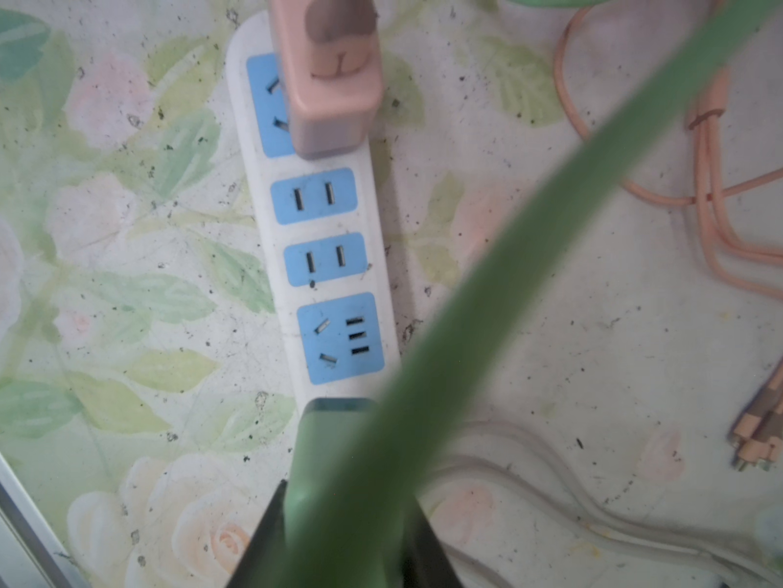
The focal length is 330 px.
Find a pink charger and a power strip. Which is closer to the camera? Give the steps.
Pink charger: pixel (324, 33), depth ~ 6.5 cm
Power strip: pixel (314, 199), depth ~ 13.3 cm
Depths: 6.5 < 13.3
Answer: pink charger
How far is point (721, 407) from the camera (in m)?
0.20
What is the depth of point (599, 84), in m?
0.16
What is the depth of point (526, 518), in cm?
20.3
